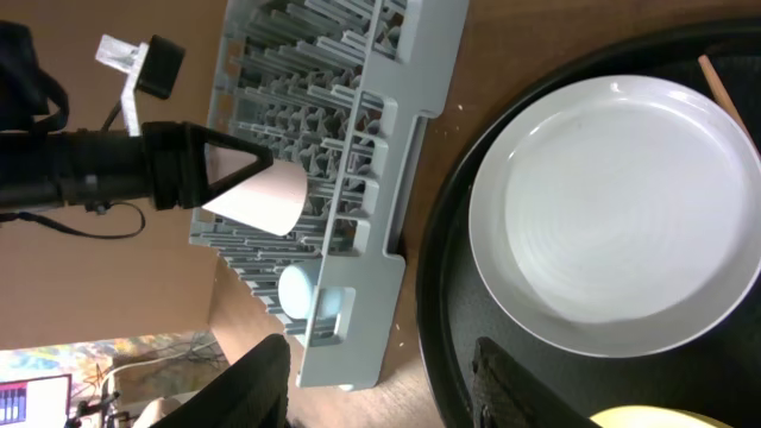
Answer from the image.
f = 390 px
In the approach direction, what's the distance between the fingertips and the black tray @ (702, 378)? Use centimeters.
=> To be level with the black tray @ (702, 378), the gripper must still advance 9.2 centimeters.
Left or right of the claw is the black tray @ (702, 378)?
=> Relative to the gripper, the black tray @ (702, 378) is on the right.
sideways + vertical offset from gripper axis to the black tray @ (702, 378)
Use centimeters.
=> The in-plane displacement from the gripper axis to the black tray @ (702, 378) amounts to 18.8 centimeters right and 10.8 centimeters down.
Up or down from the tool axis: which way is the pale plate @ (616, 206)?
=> In the end effector's frame, pointing straight at the pale plate @ (616, 206) requires the gripper to move down.
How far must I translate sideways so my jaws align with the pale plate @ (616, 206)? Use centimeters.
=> With respect to the gripper tips, the lateral displacement of the pale plate @ (616, 206) is 16.3 centimeters right.
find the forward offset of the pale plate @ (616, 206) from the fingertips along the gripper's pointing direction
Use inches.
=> The gripper's remaining advance to be level with the pale plate @ (616, 206) is 6.7 inches.
